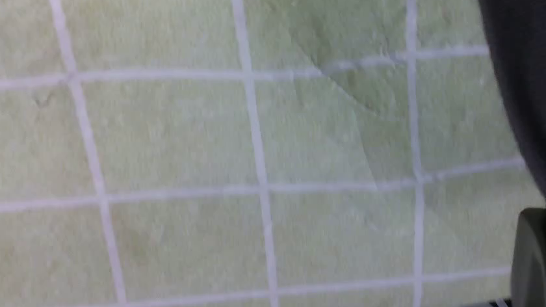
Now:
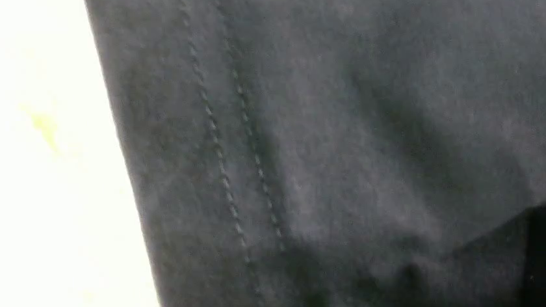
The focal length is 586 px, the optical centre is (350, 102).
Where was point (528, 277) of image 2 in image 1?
on the gripper
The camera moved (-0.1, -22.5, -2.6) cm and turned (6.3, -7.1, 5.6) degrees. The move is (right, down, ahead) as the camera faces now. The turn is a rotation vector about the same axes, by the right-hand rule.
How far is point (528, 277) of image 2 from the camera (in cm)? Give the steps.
In image 1: it moves with the camera, so can't triangulate
Estimated depth ≈ 11.6 cm
